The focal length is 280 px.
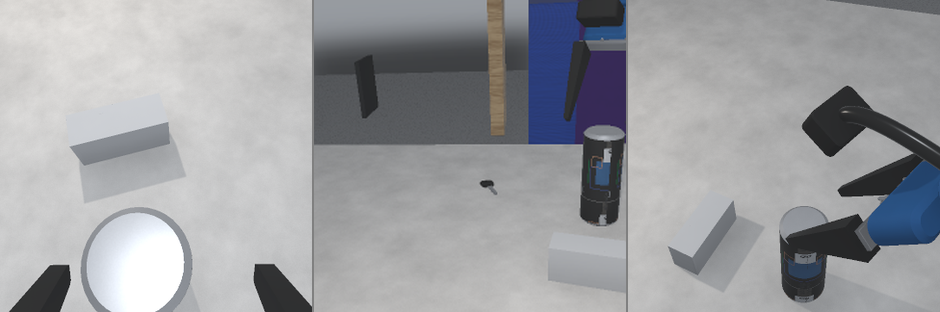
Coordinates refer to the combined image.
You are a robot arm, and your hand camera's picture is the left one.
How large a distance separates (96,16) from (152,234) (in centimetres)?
37.0

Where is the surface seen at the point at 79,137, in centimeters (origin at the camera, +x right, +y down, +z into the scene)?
(-7.2, -1.8, 26.4)

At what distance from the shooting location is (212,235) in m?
0.259

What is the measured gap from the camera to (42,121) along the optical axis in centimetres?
33.0

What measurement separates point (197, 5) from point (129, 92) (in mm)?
177

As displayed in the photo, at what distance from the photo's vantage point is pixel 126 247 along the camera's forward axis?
131 millimetres

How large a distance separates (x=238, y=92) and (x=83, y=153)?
192 mm

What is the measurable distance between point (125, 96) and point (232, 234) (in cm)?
19.8

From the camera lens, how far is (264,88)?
1.074 feet

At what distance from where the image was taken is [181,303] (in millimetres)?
237

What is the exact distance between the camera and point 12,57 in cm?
37.9

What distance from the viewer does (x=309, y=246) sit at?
24.8cm

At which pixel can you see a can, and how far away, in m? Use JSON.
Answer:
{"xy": [136, 263], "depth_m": 0.128}

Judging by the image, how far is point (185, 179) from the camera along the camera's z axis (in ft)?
0.936

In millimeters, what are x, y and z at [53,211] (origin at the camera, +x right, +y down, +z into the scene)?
(-103, 55, 281)
